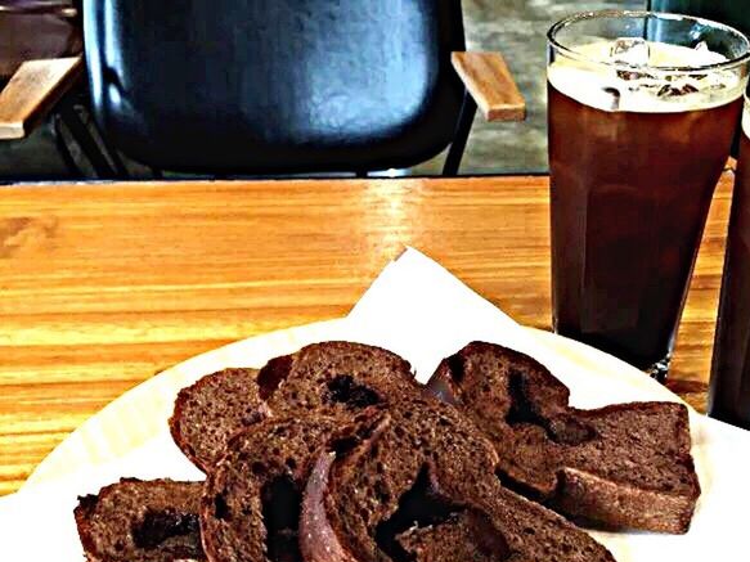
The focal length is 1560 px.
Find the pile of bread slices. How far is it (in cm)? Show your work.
Position in the image: (394, 512)
Opposite edges: (80, 522), (692, 502)
Apparent span = √((692 - 80)² + (522 - 502)²) = 612 px
Actual span ≈ 20.3 cm
Depth = focal length · actual span / apparent span = 1560 · 20.3 / 612 = 51.7 cm
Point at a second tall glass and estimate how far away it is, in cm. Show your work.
Position in the image: (634, 169)
Opposite edges: (614, 354), (655, 14)
Apparent span = √((655 - 614)² + (354 - 14)²) = 342 px
Actual span ≈ 13.5 cm
Depth = focal length · actual span / apparent span = 1560 · 13.5 / 342 = 61.6 cm
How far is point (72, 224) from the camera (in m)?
0.735
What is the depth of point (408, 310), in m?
0.644
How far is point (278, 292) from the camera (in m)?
0.695
